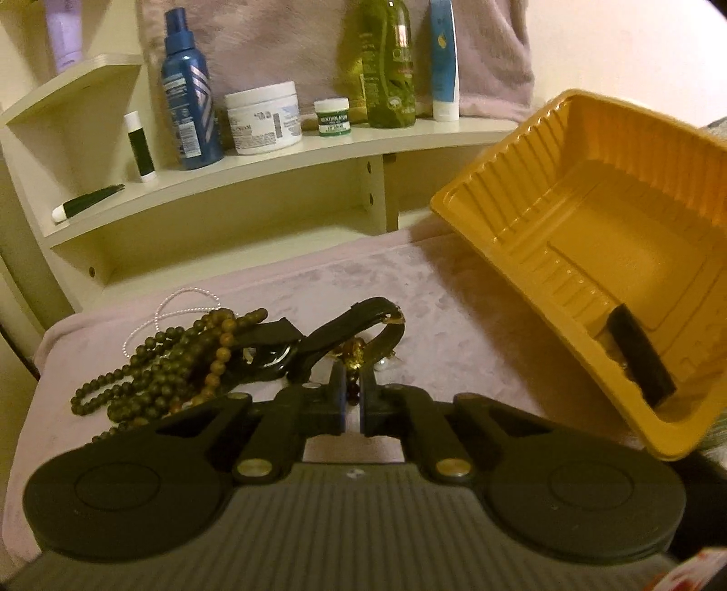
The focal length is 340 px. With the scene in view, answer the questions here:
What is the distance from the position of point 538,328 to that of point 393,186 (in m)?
0.170

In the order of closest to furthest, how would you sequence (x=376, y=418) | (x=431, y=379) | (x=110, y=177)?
(x=376, y=418), (x=431, y=379), (x=110, y=177)

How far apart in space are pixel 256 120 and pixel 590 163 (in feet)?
1.007

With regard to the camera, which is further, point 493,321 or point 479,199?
point 479,199

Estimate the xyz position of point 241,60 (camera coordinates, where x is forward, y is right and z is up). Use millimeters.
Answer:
(242, -102, 206)

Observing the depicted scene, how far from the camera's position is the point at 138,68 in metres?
0.222

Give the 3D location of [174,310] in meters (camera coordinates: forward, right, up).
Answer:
(0.250, -0.149, -0.017)

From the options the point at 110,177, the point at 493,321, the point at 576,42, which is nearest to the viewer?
the point at 493,321

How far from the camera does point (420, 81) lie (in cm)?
29.3

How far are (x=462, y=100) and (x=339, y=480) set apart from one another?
14.68 inches

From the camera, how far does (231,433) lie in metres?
0.074

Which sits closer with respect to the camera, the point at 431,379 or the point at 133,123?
the point at 431,379

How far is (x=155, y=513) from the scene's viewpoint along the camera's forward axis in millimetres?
41

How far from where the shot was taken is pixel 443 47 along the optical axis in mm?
258

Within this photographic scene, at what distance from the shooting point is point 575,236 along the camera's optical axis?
23.7 cm

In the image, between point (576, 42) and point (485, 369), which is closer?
point (485, 369)

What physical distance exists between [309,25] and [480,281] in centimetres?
27.2

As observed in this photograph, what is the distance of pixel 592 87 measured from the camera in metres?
0.375

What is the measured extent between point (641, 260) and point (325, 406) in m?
0.247

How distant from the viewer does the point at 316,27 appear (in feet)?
0.792

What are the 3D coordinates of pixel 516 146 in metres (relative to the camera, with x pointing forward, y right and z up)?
(0.257, 0.143, 0.127)

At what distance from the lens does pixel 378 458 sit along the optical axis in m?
0.149

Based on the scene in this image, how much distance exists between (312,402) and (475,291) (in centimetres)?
17.7
